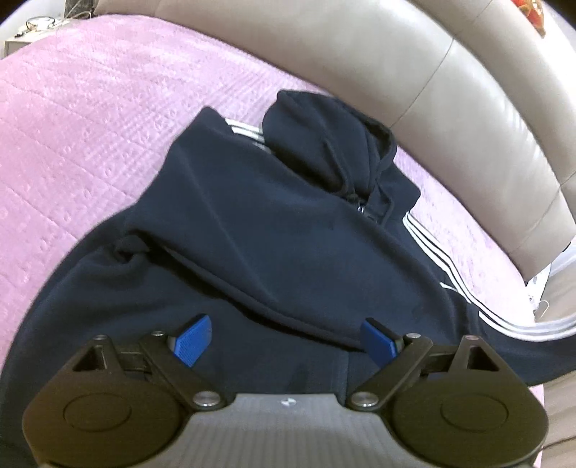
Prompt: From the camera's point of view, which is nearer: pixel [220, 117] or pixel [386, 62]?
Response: pixel [220, 117]

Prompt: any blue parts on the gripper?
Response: Yes, the fingertip pads.

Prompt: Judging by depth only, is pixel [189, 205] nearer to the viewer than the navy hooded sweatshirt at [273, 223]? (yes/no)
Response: yes

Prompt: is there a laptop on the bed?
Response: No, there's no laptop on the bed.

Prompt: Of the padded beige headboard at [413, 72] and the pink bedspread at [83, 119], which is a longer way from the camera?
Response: the padded beige headboard

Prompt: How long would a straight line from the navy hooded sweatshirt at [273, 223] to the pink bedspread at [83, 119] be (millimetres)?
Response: ~269 millimeters

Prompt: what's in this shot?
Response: A dark navy jacket-like garment with white stripes on its sleeve lies on a pink bedspread beside a padded cream headboard, with a gripper at the bottom edge.

